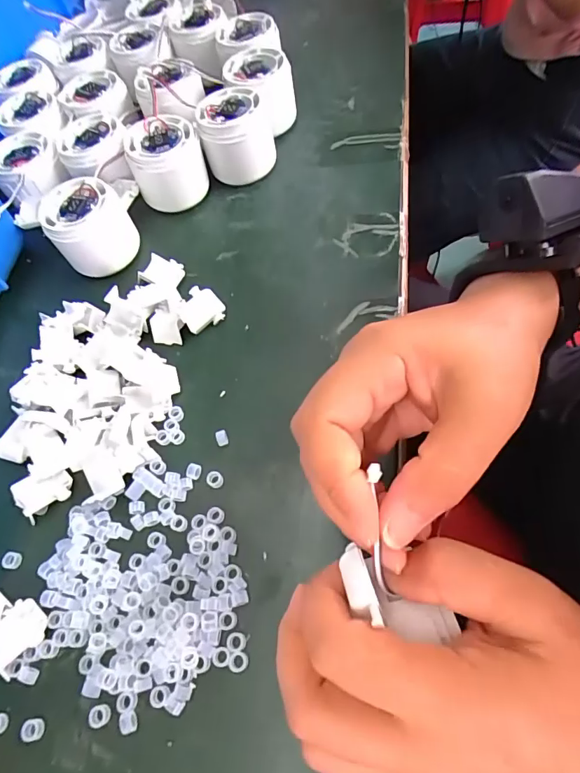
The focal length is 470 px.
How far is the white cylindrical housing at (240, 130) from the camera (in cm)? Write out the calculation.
Edges: (223, 87), (250, 183)
True size: about 8.2 cm
Size in the image = sqrt((250 - 223)^2 + (183 - 87)^2) = 100 px
Distance = focal length * true size / size in the image = 470 * 8.2 / 100 = 38.5 cm
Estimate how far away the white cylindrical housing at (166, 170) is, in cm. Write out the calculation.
Edges: (150, 117), (184, 211)
True size: about 8.0 cm
Size in the image = sqrt((184 - 150)^2 + (211 - 117)^2) = 100 px
Distance = focal length * true size / size in the image = 470 * 8.0 / 100 = 37.6 cm
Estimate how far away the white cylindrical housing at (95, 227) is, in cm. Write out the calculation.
Edges: (58, 185), (124, 269)
True size: about 8.1 cm
Size in the image = sqrt((124 - 58)^2 + (269 - 185)^2) = 107 px
Distance = focal length * true size / size in the image = 470 * 8.1 / 107 = 35.6 cm
